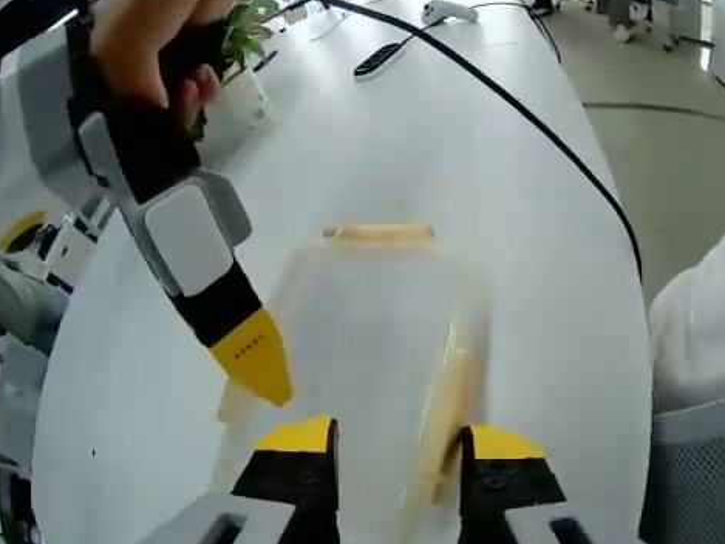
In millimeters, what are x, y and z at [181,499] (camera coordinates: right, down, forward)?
(-177, 208, 214)

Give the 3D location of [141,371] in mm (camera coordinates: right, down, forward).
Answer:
(-283, 122, 330)

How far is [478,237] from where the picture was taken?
23.0 cm

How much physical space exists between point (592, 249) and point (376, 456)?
199mm

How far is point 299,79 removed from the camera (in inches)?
24.37

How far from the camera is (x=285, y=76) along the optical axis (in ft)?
2.267

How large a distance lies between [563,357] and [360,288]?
153 millimetres

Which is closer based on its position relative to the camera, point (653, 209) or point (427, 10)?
point (427, 10)

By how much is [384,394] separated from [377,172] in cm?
21.3

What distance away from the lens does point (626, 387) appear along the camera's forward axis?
13.3 cm

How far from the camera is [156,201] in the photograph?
0.083 meters

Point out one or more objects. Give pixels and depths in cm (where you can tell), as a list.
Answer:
- black cable (535, 121)
- clear plastic container (376, 331)
- white table (530, 246): 20.7 cm
- small plant (245, 22): 41.7 cm
- yellow latch (381, 234): 27.0 cm
- dark remote (376, 57): 48.5 cm

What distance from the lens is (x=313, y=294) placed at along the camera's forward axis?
0.878 feet

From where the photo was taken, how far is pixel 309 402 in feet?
0.712

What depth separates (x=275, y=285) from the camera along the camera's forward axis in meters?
0.293

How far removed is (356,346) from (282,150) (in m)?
0.329

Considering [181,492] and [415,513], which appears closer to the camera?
[415,513]

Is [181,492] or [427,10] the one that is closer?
[181,492]
